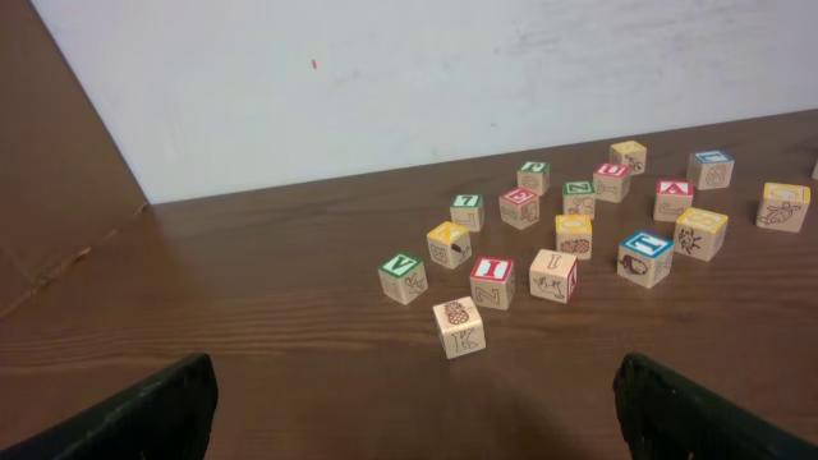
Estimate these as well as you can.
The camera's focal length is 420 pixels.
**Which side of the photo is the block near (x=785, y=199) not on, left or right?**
Left.

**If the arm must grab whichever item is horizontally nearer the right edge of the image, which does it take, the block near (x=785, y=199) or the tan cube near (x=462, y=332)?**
The block.

